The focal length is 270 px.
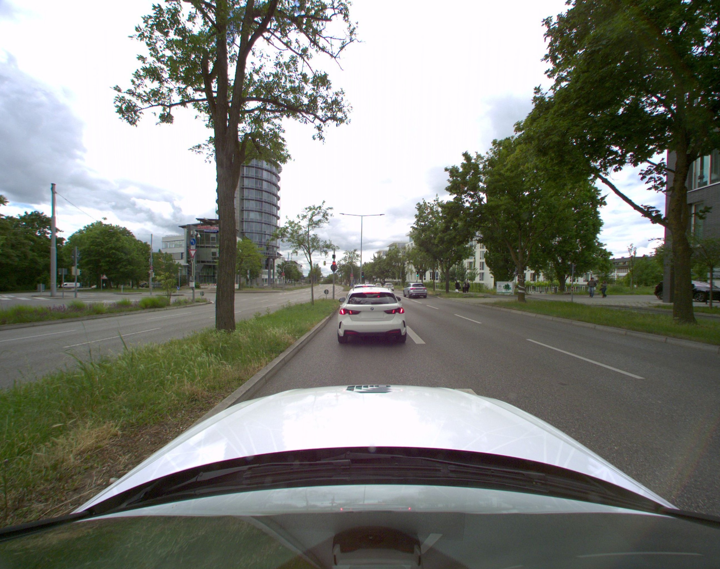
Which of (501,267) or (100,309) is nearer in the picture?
(100,309)

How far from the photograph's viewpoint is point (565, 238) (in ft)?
93.6

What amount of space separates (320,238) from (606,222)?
3209 centimetres

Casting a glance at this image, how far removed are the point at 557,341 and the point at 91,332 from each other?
14764 mm

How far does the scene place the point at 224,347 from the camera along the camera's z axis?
17.3 feet

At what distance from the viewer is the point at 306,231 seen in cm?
1541

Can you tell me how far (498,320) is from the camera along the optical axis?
10.9 metres

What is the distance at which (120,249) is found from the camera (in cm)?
4959

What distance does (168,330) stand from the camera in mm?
9543

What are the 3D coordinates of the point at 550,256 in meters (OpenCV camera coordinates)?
(22.17, -3.13, 32.25)

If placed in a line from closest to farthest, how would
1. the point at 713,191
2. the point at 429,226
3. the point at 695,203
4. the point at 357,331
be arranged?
the point at 357,331 < the point at 713,191 < the point at 695,203 < the point at 429,226

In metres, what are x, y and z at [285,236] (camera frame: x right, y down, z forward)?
(-4.76, -2.76, 16.12)

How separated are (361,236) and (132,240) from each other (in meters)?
50.5

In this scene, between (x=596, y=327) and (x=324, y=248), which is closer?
(x=596, y=327)

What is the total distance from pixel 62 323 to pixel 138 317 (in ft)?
8.70

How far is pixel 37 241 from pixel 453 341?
271ft

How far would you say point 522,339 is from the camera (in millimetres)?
7180

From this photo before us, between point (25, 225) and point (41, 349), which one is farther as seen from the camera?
point (25, 225)

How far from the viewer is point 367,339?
654cm

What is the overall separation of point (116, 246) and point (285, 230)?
49142 mm

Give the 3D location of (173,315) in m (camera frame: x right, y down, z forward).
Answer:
(-10.46, 1.75, 14.73)

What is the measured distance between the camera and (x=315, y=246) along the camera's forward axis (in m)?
15.8

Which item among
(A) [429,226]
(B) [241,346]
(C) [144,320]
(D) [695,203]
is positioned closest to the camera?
(B) [241,346]
